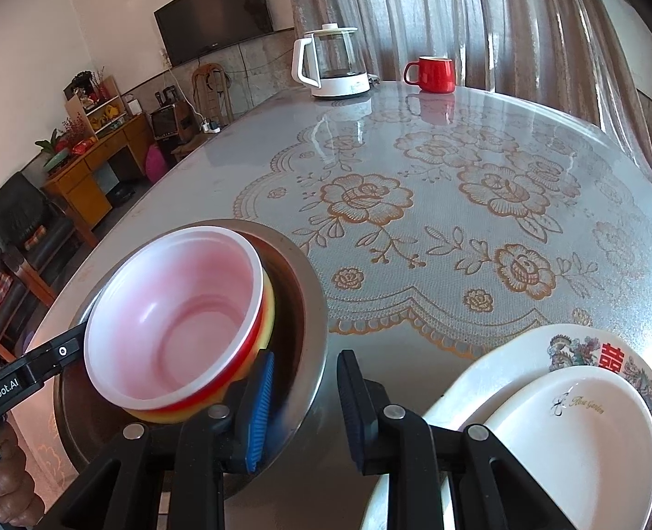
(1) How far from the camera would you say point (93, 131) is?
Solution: 1799 mm
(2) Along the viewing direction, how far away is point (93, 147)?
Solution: 1725 mm
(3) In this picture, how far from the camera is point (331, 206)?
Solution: 262 mm
